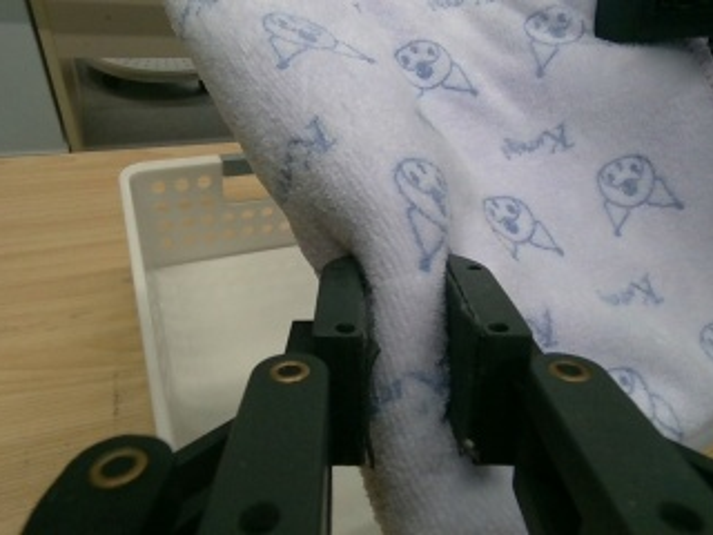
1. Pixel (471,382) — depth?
7.8 cm
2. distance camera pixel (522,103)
16.1 cm
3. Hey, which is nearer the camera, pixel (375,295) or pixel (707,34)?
Pixel (375,295)
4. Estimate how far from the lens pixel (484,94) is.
15.9 cm
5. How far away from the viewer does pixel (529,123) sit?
15.9 cm
